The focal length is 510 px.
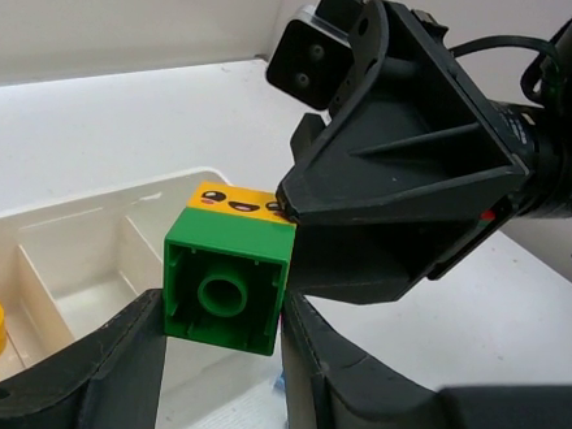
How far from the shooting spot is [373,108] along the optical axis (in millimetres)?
193

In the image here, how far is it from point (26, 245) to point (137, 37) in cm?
49.5

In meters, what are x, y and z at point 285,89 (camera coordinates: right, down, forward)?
(-0.001, -0.069, 0.287)

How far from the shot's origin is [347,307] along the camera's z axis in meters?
0.506

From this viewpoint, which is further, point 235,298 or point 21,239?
point 21,239

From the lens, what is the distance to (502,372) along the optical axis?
1.661 feet

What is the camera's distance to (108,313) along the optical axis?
40.6 cm

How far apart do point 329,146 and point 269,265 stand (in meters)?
0.054

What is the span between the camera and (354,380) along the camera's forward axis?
8.2 cm

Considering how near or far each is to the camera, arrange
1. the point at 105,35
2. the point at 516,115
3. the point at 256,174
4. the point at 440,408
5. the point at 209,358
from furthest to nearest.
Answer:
the point at 105,35 > the point at 256,174 > the point at 209,358 > the point at 516,115 > the point at 440,408

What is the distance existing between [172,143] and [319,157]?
1.637 feet

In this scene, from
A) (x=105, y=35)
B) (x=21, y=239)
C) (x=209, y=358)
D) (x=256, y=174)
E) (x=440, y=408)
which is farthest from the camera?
(x=105, y=35)

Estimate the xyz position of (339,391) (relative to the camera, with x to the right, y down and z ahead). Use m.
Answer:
(0.008, 0.026, 0.074)

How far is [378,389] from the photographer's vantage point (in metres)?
0.077

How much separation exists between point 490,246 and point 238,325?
608mm

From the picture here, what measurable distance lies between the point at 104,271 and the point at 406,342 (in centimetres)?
29.2

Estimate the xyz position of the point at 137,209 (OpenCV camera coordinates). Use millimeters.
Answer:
(-123, -4, 415)

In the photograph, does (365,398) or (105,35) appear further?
(105,35)

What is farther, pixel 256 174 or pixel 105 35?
pixel 105 35

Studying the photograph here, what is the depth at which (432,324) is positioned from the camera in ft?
1.732

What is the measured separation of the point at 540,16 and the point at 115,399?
0.728 metres

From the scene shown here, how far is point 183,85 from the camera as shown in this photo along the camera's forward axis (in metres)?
0.764

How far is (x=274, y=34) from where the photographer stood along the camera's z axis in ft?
3.162
